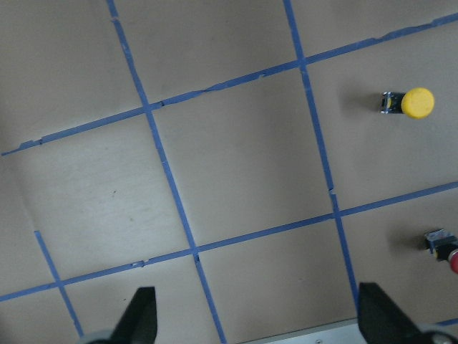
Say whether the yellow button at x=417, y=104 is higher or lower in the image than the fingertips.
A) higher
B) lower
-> A
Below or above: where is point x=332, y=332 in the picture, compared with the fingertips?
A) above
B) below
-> B
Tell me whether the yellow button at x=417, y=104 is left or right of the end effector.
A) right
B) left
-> A
